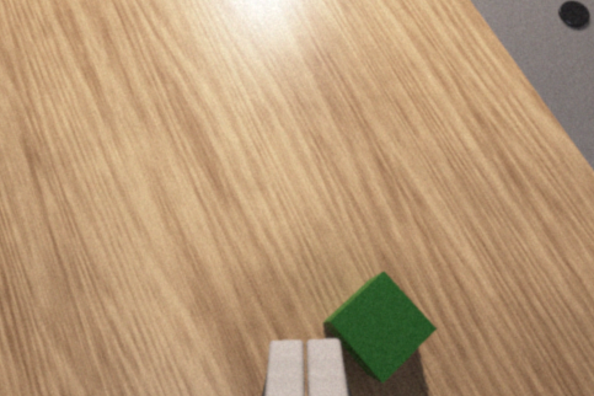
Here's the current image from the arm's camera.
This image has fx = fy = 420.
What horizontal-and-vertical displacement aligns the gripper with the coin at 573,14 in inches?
right by 6.4 and up by 4.0
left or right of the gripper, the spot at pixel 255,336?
left
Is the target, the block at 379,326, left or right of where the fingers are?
right
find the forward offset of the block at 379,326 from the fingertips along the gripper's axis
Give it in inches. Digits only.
1.7
